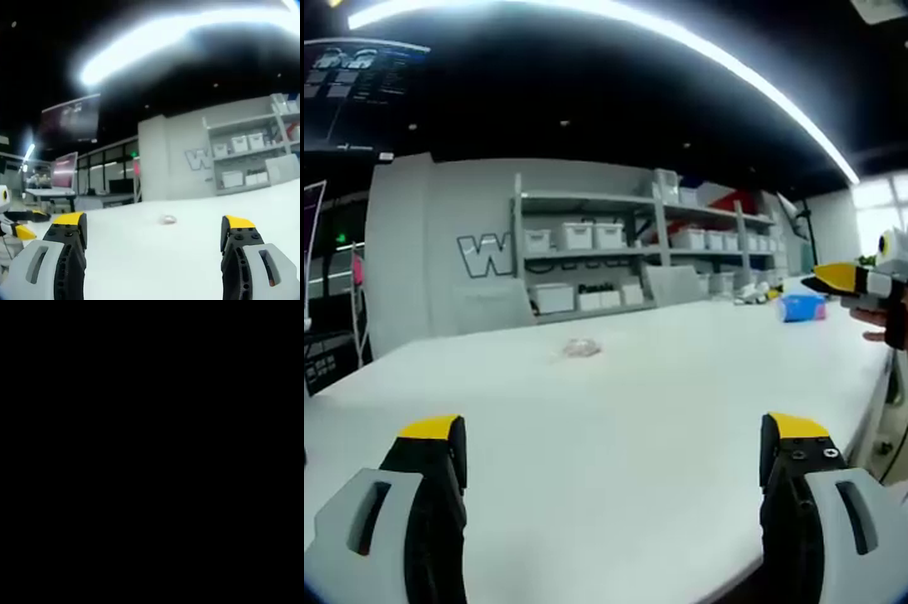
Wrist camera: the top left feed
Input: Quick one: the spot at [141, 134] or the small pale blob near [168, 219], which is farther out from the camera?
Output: The spot at [141, 134].
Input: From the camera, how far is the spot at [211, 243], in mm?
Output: 229 mm.
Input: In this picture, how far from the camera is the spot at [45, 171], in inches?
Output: 126.2 in.
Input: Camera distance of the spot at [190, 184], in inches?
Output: 106.7 in.
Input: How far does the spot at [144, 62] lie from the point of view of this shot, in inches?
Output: 77.5 in.
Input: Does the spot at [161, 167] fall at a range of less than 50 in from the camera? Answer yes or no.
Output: No.
